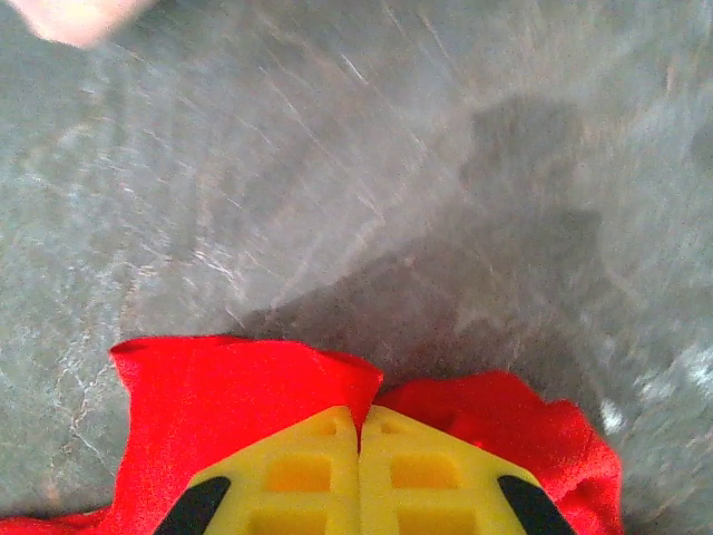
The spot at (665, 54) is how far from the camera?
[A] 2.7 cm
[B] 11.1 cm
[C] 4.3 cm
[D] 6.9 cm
[B]

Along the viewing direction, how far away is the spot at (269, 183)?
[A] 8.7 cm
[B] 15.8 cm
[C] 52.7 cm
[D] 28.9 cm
[B]

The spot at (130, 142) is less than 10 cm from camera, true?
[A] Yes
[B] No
[B]

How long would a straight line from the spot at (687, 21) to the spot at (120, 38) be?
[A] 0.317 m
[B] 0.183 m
[B]

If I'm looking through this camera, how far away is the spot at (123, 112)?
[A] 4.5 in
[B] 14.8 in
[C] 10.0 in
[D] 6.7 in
[D]

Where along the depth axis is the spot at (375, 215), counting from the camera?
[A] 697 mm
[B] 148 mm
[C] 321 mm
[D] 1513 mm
[B]

